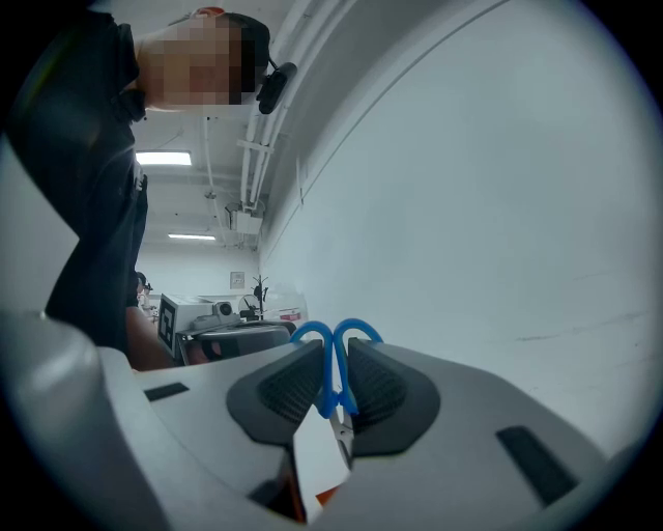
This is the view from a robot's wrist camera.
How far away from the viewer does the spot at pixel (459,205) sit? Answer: 13.5 inches.
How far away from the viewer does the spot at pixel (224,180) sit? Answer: 77.5 inches.
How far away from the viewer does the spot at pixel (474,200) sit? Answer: 12.0 inches.
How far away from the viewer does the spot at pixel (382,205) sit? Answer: 23.1 inches.
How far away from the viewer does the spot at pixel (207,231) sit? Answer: 118.5 inches.
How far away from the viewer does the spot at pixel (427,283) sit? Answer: 16.9 inches.
